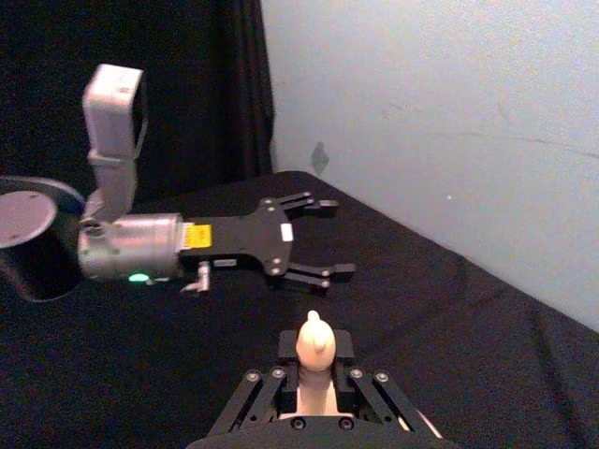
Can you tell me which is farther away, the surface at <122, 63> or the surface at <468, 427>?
the surface at <122, 63>
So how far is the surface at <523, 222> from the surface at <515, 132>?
10.4 centimetres
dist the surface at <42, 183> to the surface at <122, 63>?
56.7 centimetres
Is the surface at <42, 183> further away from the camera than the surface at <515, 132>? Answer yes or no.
no
